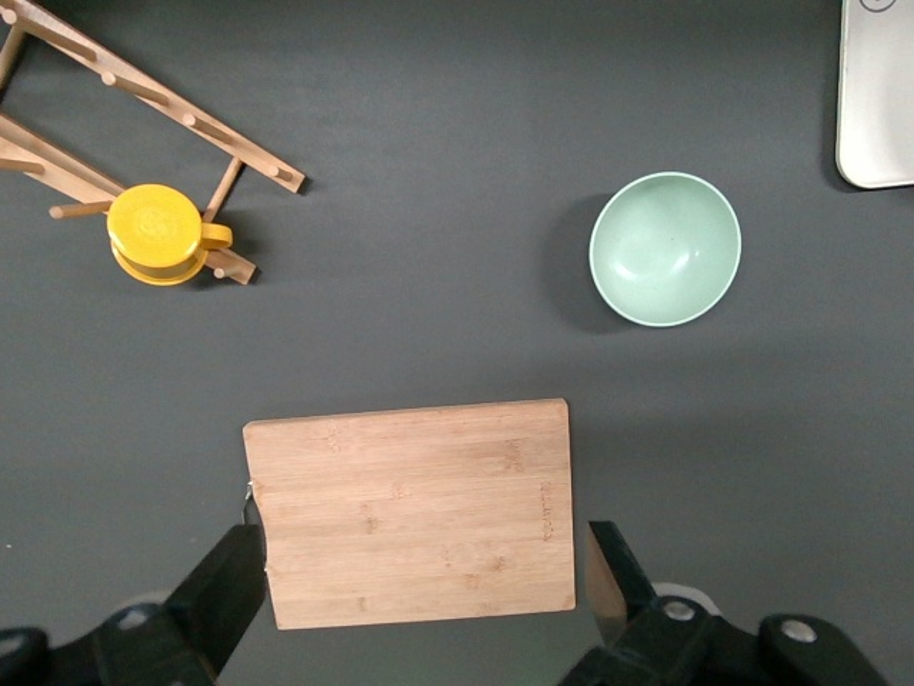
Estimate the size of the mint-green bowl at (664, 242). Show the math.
Real size ≈ 13.4 cm
Opposite edges: (610, 304), (720, 194)
Size in pixels = sqrt((720 - 610)^2 + (304 - 194)^2) = 156 px
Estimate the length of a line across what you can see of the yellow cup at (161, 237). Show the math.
Real size ≈ 9.0 cm
Opposite edges: (113, 202), (201, 267)
Size in pixels = sqrt((201 - 113)^2 + (267 - 202)^2) = 109 px
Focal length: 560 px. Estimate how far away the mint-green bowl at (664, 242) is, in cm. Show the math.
Distance = focal length * real size / size in pixels = 560 * 13.4 / 156 = 48.1 cm
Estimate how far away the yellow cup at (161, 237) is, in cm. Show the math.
Distance = focal length * real size / size in pixels = 560 * 9.0 / 109 = 46.2 cm
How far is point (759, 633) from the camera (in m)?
0.099
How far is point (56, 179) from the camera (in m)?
0.468
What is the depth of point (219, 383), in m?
0.567
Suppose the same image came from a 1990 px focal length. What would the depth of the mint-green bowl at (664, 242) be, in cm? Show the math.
Distance = focal length * real size / size in pixels = 1990 * 13.4 / 156 = 170.9 cm
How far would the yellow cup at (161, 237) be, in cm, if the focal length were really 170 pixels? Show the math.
Distance = focal length * real size / size in pixels = 170 * 9.0 / 109 = 14.0 cm
